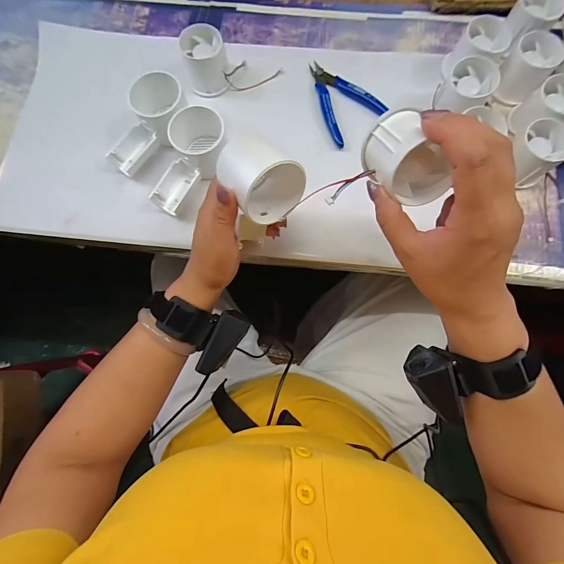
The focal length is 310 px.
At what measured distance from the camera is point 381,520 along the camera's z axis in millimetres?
199

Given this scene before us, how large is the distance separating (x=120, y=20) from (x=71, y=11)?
0.255 ft

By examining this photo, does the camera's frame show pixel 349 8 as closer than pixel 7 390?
Yes

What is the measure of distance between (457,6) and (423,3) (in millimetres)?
43

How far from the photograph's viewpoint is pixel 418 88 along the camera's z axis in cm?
38.5

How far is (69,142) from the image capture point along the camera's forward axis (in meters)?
0.382

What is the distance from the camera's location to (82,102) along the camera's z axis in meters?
0.389

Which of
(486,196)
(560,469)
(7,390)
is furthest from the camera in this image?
(7,390)

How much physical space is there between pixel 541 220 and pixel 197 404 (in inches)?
19.39

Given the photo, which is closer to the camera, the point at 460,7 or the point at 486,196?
the point at 486,196

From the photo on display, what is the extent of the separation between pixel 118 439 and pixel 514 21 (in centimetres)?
64.4

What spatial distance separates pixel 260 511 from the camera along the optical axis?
194 mm

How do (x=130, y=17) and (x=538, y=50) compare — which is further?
(x=130, y=17)

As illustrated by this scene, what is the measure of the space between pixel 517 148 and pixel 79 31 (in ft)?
1.829

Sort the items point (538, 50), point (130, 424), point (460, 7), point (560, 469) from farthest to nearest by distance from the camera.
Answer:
point (460, 7) > point (538, 50) > point (130, 424) > point (560, 469)

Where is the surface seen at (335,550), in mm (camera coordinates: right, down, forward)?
(32, 159, 181)

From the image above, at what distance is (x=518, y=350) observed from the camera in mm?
226

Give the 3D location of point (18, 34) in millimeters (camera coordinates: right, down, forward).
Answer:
(-366, -344, 426)

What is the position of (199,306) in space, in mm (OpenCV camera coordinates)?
(-82, 24, 307)

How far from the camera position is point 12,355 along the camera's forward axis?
1055 millimetres

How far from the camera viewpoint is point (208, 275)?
0.940 ft

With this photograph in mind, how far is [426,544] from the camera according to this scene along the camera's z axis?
0.190 m

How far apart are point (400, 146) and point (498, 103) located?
0.298m
